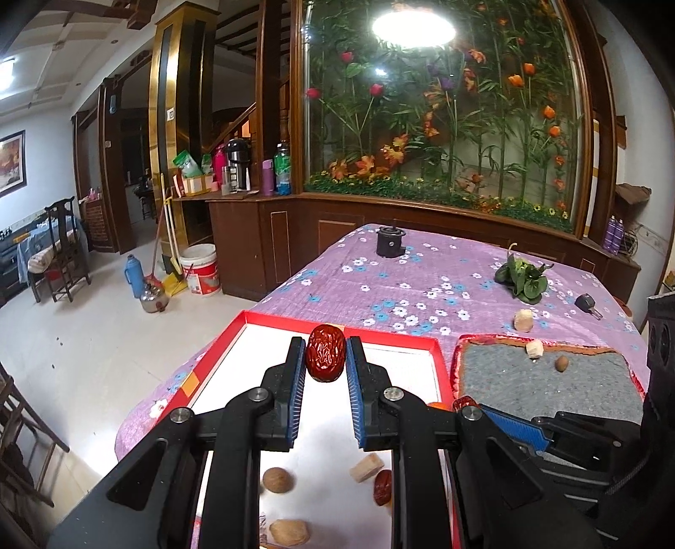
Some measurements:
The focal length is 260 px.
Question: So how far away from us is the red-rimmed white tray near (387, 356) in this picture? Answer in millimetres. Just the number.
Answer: 304

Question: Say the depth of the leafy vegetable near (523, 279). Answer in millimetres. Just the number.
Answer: 420

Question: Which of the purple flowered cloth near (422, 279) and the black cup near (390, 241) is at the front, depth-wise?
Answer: purple flowered cloth

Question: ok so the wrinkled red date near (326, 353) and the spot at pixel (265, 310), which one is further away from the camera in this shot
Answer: spot at pixel (265, 310)

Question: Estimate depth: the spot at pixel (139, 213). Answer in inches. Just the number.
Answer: 148.2

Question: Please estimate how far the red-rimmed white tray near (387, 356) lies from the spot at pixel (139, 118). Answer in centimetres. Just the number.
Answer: 516.5

